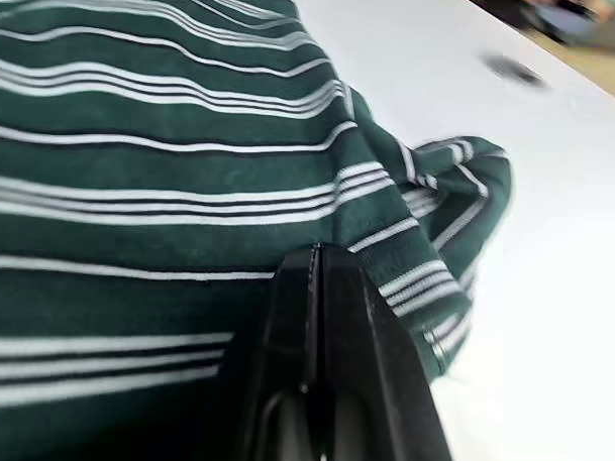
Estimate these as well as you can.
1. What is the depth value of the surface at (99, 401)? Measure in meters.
0.089 m.
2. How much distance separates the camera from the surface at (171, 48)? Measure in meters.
0.149 m.
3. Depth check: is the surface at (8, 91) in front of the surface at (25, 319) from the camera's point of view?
No.
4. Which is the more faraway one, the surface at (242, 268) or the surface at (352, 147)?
The surface at (352, 147).
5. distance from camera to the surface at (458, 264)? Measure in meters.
0.110 m.
